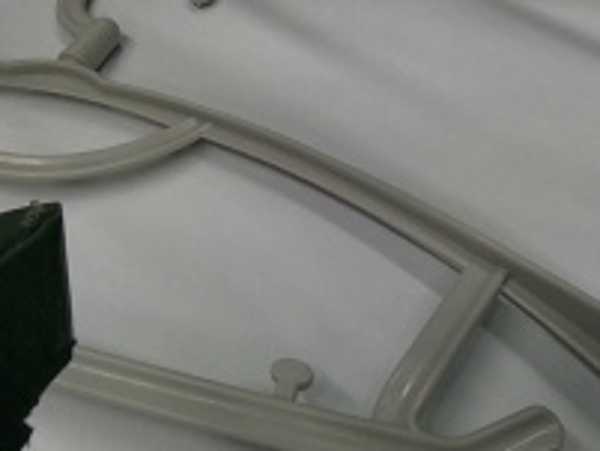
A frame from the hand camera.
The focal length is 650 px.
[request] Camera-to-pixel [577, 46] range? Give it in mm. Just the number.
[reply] 235
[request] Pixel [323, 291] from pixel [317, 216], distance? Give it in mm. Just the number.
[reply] 26
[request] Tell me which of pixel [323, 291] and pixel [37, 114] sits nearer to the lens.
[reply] pixel [323, 291]
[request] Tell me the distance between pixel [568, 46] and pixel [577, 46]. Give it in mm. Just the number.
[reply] 3
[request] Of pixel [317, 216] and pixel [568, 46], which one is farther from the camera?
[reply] pixel [568, 46]
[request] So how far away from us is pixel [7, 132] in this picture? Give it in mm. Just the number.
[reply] 225
